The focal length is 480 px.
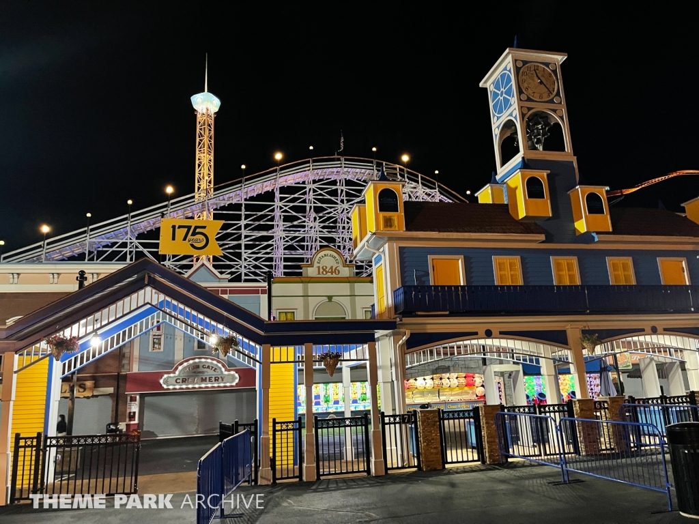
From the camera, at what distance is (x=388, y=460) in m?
13.1

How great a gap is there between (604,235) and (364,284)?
11.1 meters

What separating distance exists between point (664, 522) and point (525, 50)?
17184mm

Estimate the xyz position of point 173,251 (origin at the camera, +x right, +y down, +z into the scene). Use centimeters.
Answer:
(-923, -55, 2531)

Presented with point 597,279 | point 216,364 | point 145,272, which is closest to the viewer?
point 145,272

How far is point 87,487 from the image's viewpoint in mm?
11008

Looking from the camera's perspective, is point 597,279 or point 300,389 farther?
point 300,389

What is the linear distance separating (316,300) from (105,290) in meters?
13.2

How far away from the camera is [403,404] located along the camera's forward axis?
13.9 m

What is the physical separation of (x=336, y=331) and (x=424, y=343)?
342 centimetres

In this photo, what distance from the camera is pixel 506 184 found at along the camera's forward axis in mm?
18453

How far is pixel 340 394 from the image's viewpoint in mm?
25125

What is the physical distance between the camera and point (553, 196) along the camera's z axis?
17.9 m

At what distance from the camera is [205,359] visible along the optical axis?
24297mm

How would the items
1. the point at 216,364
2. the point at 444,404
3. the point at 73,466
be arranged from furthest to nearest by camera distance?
the point at 216,364, the point at 444,404, the point at 73,466

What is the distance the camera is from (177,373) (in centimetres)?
2391

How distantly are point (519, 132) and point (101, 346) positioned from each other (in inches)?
632

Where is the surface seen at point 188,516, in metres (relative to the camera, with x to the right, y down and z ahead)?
(-2.77, 4.37, 8.29)

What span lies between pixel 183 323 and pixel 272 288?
1054cm

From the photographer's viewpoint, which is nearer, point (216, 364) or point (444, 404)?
point (444, 404)

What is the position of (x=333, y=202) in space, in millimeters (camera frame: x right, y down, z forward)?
(-1203, -4428, 36281)

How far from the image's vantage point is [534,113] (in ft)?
64.9

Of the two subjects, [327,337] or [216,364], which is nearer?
[327,337]
